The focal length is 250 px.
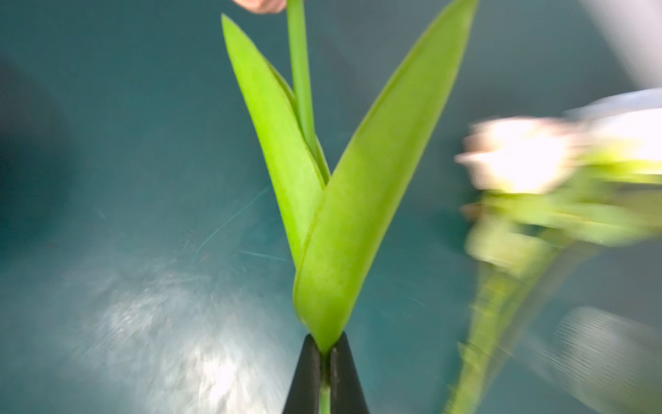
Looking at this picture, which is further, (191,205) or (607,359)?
(607,359)

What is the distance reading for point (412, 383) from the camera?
0.217m

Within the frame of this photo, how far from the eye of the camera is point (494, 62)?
9.96 inches

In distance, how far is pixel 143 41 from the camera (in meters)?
0.175

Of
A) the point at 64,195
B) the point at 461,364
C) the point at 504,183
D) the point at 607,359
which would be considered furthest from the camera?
the point at 607,359

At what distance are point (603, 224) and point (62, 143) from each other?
0.430 meters

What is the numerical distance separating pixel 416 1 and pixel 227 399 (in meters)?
0.344

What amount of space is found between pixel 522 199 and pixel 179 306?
289 mm

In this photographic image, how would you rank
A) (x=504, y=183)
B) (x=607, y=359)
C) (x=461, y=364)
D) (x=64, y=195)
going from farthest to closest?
1. (x=607, y=359)
2. (x=461, y=364)
3. (x=504, y=183)
4. (x=64, y=195)

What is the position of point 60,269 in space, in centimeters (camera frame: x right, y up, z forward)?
(-17.6, -3.8, 15.8)

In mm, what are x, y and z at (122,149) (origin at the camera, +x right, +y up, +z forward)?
(-144, 37, 169)

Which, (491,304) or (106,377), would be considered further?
(491,304)

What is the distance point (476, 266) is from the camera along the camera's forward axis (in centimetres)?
23.7

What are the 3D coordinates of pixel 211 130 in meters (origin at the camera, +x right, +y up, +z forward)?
(-0.088, 0.053, 0.184)

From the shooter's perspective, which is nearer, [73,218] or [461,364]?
[73,218]

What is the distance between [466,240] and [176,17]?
28.9 centimetres

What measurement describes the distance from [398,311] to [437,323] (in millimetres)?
39

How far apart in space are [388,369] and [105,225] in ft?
0.769

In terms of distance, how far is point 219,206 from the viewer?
184 mm

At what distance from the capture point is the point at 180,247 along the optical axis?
176mm

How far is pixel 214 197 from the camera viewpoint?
0.601 feet

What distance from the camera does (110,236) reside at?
165mm

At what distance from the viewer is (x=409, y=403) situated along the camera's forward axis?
216 millimetres
